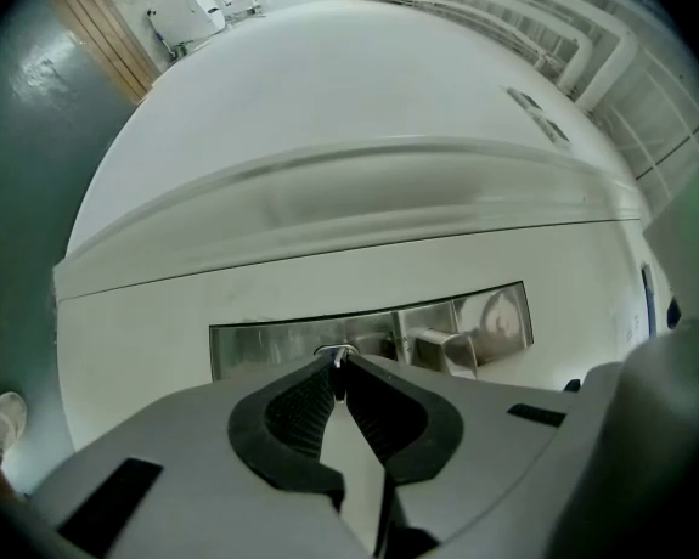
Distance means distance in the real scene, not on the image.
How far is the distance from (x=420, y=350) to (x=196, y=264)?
0.787 feet

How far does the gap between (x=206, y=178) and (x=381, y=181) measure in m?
0.20

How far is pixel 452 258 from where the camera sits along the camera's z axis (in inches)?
6.62

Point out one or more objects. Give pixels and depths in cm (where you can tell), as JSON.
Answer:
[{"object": "handle stub", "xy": [462, 350], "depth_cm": 9.8}, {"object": "small metal key", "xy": [334, 353]}, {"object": "white door", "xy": [350, 117], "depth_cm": 18.2}, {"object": "steel lock plate", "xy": [368, 332], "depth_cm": 15.2}]

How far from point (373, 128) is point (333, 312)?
0.21 m

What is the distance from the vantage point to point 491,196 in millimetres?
171

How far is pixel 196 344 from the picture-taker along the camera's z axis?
0.15 metres

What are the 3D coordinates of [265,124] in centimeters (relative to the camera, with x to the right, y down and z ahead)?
(-11.4, -21.3, 18.9)

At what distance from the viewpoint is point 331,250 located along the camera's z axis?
0.556 ft

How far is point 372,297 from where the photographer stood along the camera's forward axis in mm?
161

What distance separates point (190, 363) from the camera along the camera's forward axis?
0.15 metres

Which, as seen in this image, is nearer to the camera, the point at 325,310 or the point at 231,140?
the point at 325,310

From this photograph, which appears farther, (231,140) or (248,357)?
(231,140)

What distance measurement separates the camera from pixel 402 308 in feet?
0.51

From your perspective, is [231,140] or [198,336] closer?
[198,336]

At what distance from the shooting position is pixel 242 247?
168 mm

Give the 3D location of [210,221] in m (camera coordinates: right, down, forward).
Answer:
(-0.151, -0.062, 0.164)

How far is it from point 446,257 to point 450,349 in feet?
0.33
